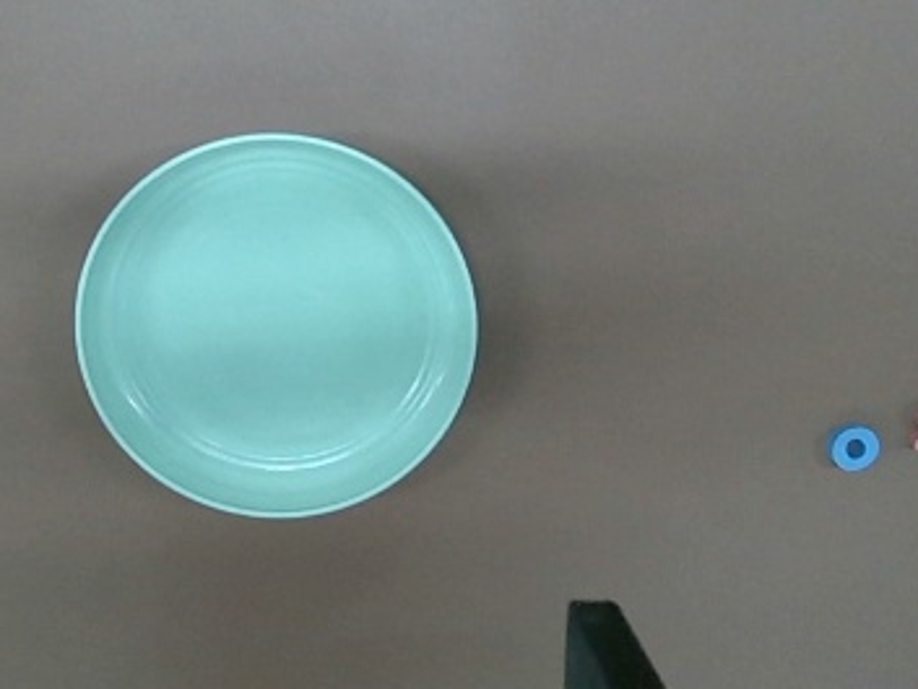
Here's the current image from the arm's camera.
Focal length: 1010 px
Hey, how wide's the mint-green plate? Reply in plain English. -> 197 mm or so.
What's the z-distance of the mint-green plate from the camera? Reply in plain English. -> 517 mm from the camera.
